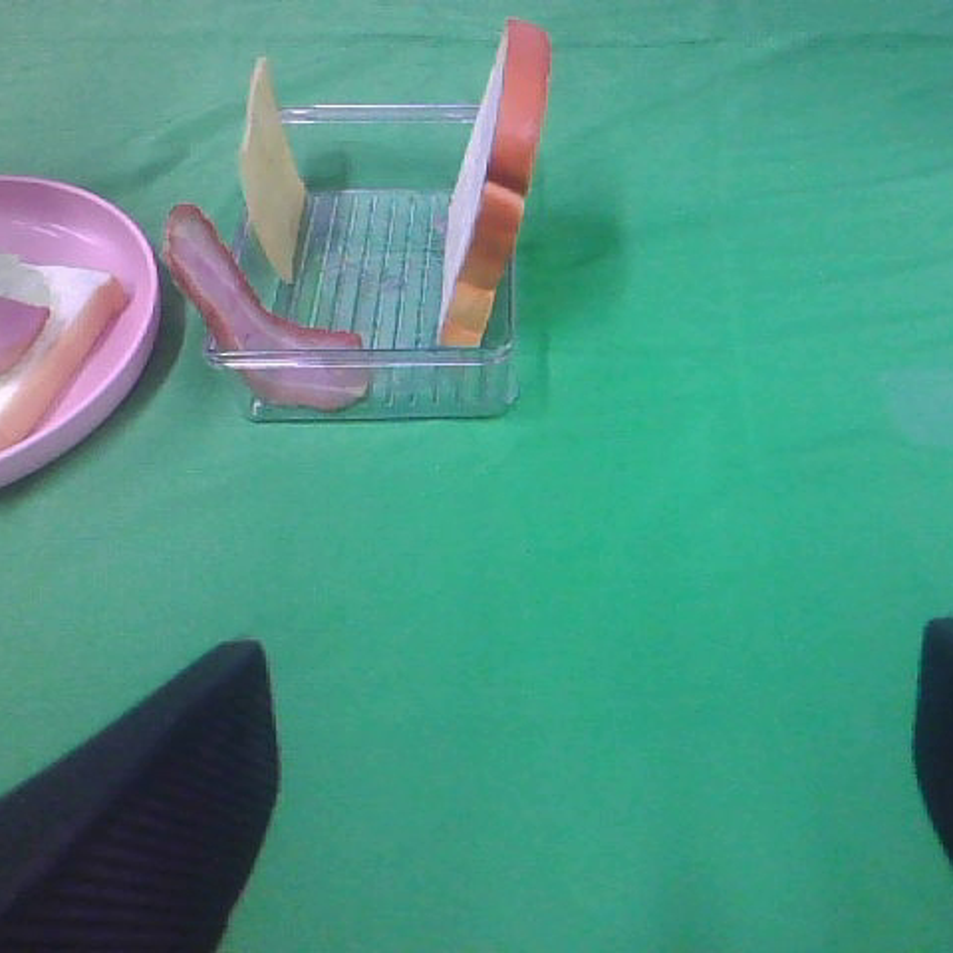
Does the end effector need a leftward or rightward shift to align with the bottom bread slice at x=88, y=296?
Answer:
I'd say left.
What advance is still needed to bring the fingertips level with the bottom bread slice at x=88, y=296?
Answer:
The bottom bread slice at x=88, y=296: 37.2 centimeters.
